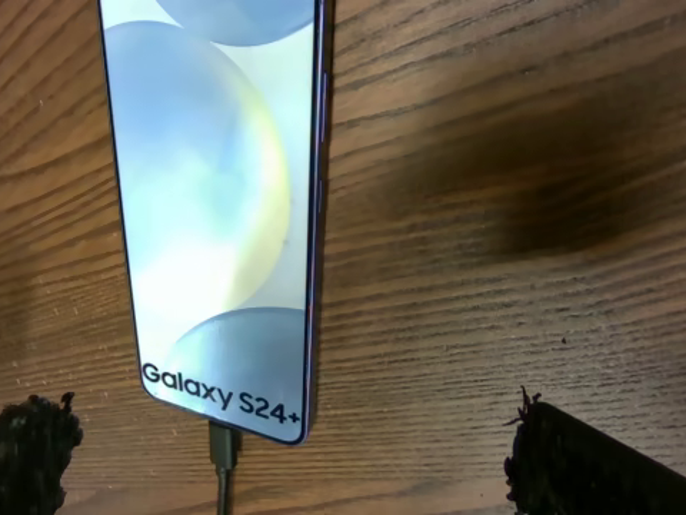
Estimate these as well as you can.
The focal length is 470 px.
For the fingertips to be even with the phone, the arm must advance 70 millimeters.
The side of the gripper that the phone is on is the left.
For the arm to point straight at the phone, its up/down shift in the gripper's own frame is 25 millimeters up.
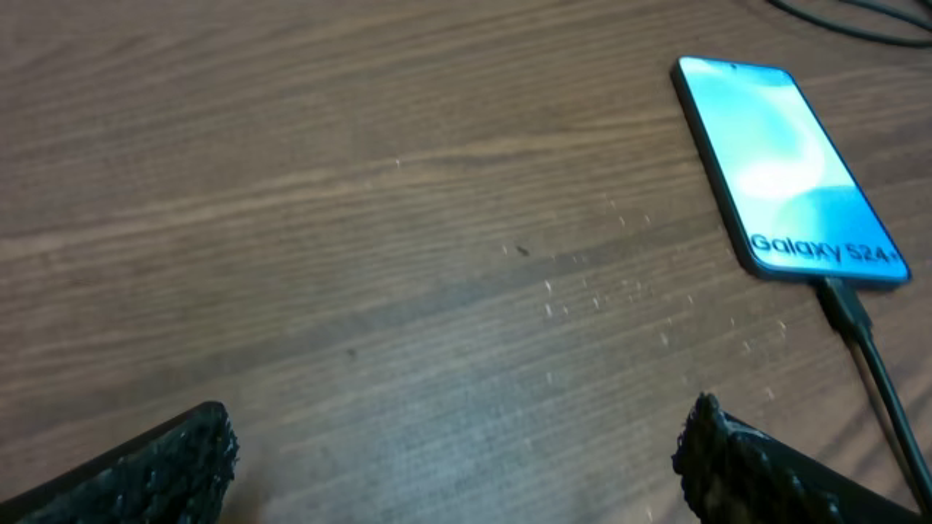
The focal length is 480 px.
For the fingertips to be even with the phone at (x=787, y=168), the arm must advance 165 millimeters.
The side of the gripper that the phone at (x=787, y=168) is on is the right.
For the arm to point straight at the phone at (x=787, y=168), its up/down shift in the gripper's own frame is 11 millimeters up.
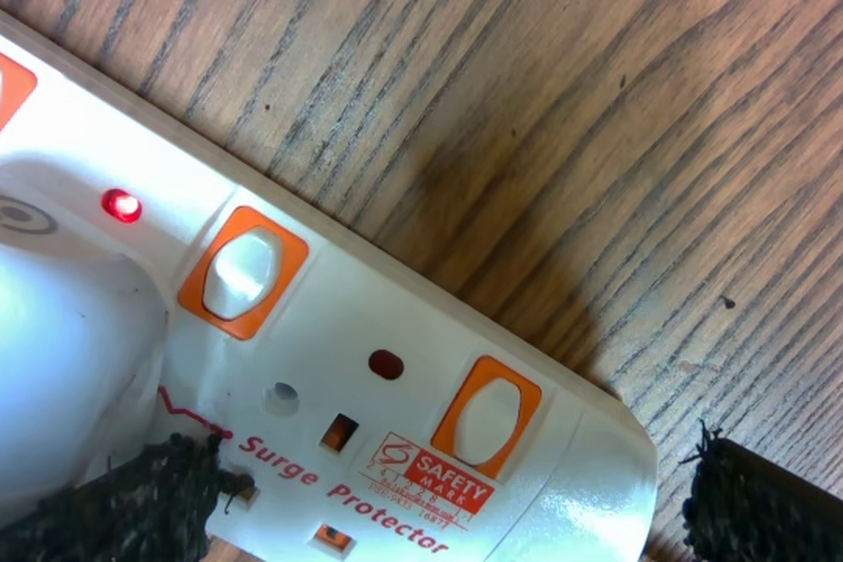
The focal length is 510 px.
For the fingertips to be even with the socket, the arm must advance 10 millimeters.
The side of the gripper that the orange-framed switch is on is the left.
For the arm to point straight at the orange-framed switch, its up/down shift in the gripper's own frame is 33 millimeters up.
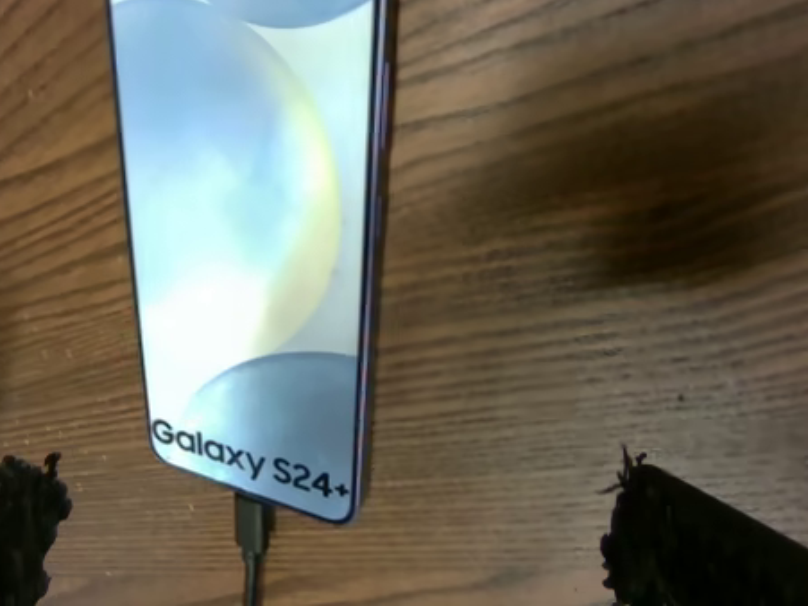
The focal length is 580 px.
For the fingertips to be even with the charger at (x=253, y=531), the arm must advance 68 millimeters.
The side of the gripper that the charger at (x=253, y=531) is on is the left.
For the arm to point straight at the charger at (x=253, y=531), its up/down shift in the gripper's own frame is 84 millimeters down.
